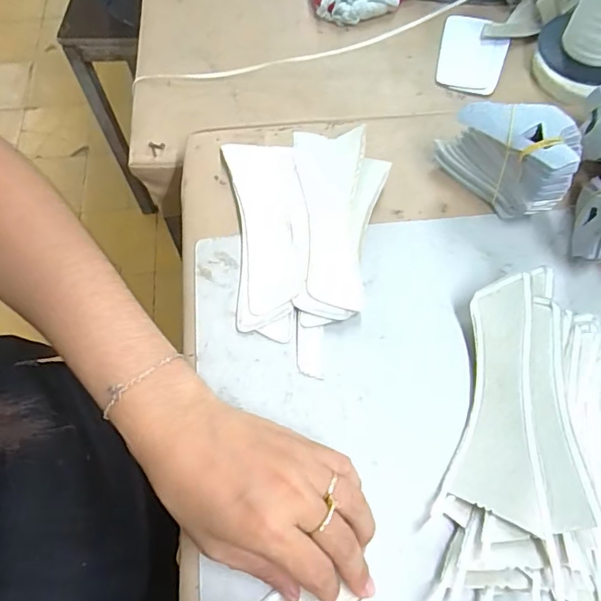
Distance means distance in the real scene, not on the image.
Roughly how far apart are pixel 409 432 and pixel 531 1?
493mm

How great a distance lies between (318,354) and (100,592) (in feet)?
0.679

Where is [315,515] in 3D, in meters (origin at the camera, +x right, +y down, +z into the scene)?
(0.008, 0.109, 0.259)

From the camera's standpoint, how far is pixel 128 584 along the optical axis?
37.0cm

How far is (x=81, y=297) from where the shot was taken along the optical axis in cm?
28.7

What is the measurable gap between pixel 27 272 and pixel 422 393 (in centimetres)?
25.3

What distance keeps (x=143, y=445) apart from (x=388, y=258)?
220 millimetres

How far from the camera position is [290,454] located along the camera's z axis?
269mm

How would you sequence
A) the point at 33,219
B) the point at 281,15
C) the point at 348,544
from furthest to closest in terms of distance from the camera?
the point at 281,15 > the point at 33,219 > the point at 348,544

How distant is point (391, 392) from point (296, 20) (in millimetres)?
430

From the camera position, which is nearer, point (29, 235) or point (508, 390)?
point (29, 235)

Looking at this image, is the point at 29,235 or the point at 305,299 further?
the point at 305,299

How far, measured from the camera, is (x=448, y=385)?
0.343m

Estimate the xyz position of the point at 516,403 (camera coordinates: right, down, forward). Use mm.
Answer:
(134, 64, 316)

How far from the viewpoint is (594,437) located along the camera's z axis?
1.023ft

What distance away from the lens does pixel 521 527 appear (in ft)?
0.921

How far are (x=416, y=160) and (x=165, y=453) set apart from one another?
1.004 feet

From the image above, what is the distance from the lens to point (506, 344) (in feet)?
1.090

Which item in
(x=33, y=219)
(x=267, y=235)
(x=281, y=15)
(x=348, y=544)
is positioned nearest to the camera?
(x=348, y=544)

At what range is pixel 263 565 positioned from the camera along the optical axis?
273mm

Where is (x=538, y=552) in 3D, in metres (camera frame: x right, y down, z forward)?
(0.128, 0.136, 0.274)

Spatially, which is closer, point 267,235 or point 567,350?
point 567,350

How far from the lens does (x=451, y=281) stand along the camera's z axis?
1.243 ft
